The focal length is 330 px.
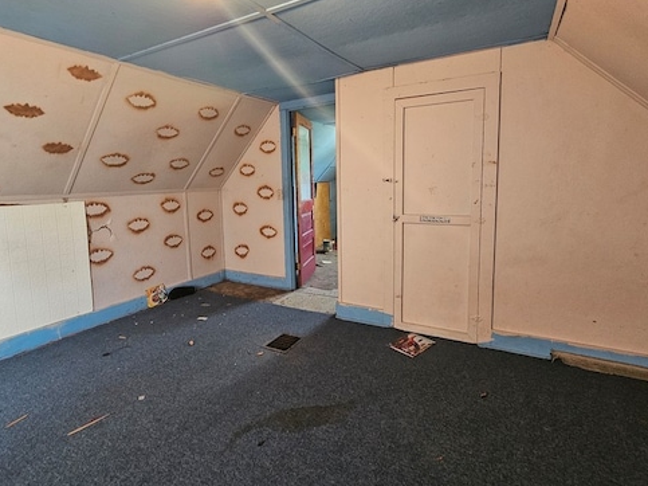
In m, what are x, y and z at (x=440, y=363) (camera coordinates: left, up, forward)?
(-0.79, -0.80, 2.37)

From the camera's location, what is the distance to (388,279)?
9.38 ft

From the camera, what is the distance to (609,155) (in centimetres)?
207

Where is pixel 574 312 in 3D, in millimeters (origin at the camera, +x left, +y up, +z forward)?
(-1659, -443, 2312)

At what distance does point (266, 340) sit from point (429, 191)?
1.74m

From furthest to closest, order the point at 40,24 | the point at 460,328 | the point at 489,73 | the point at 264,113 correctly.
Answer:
the point at 264,113, the point at 460,328, the point at 489,73, the point at 40,24

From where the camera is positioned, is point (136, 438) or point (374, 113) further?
point (374, 113)

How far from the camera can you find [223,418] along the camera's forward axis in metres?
1.85

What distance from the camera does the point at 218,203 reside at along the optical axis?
13.7 feet

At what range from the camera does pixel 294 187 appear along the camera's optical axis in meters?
3.74

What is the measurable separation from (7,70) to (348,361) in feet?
8.92

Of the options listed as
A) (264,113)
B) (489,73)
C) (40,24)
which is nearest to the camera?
(40,24)

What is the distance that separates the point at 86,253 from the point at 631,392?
3986mm

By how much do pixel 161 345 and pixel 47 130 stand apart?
1751 mm

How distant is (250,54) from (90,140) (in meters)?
1.43

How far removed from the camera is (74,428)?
1.77 metres

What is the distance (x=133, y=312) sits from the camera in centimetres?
328

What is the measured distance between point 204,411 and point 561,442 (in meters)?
1.78

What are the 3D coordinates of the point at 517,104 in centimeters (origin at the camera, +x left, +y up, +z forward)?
(-130, 95, 222)

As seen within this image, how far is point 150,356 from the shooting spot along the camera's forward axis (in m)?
2.48

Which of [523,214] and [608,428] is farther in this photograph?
[523,214]

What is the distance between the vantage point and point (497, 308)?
2.51m
